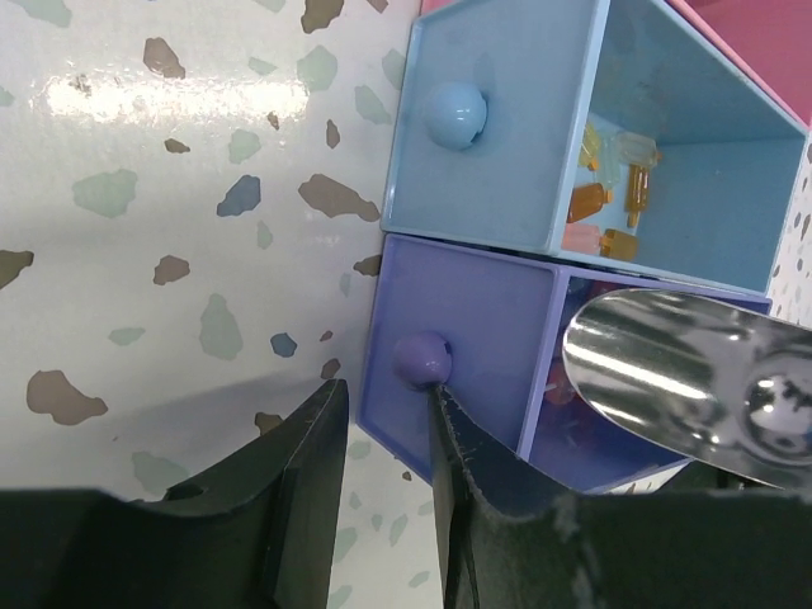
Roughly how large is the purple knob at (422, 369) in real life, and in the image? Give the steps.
Physical size ≈ 1.8 cm
Endpoints: (422, 331), (422, 391)
Apparent size = 391 - 331 = 60 px
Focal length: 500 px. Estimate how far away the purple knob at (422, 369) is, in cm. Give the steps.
Depth = focal length * physical size / apparent size = 500 * 1.8 / 60 = 15.0 cm
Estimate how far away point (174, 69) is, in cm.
13.0
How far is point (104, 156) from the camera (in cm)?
12.5
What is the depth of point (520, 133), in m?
0.127
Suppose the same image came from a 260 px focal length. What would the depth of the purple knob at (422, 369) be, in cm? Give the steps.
Depth = focal length * physical size / apparent size = 260 * 1.8 / 60 = 7.8 cm
